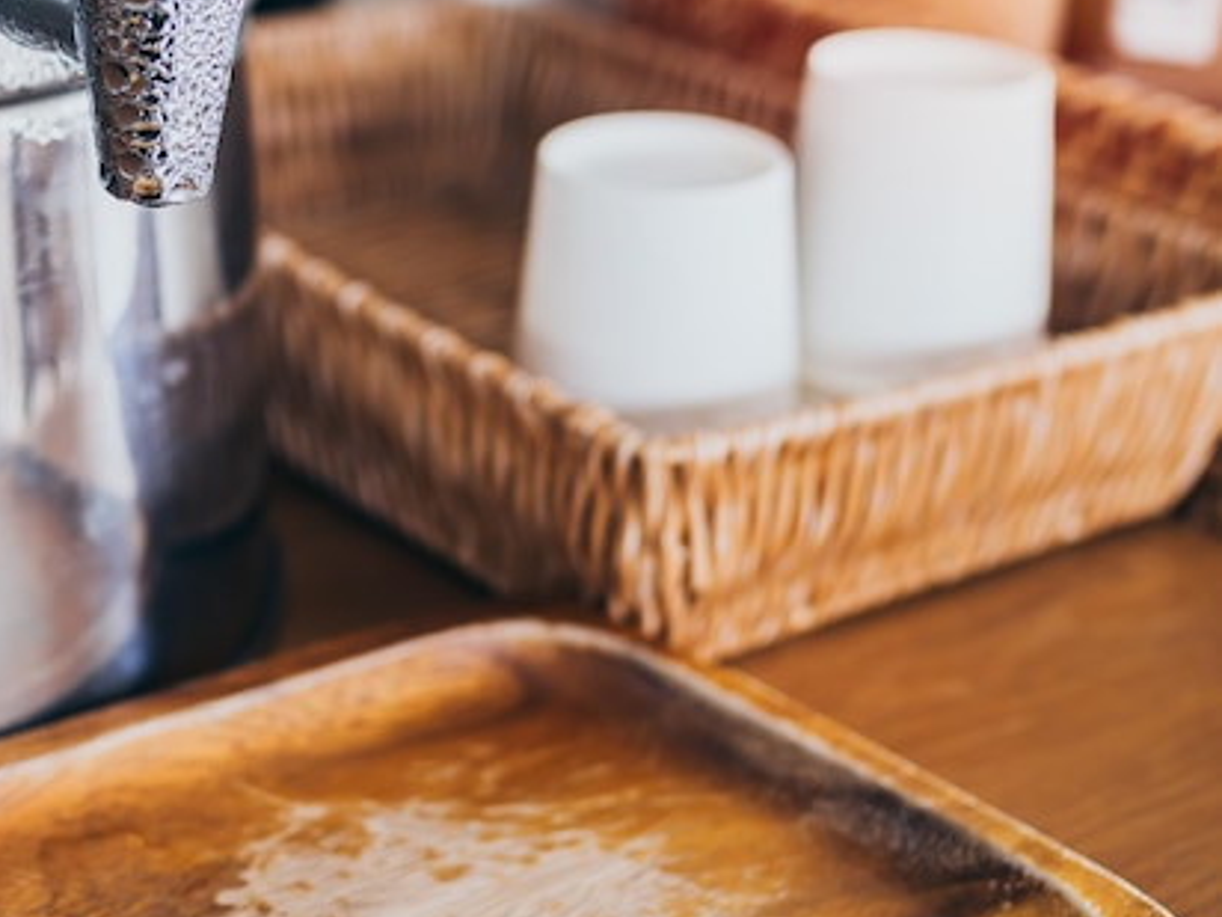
[INFO] the white plastic cup at (x=920, y=206) est. width: 79 millimetres
[INFO] the white cup rim at (x=662, y=152) len: 57 millimetres
[INFO] the white cup rim at (x=662, y=152) distance to camera: 784 millimetres
[INFO] far object the faucet spout vs the white plastic cup at (x=920, y=206): The white plastic cup
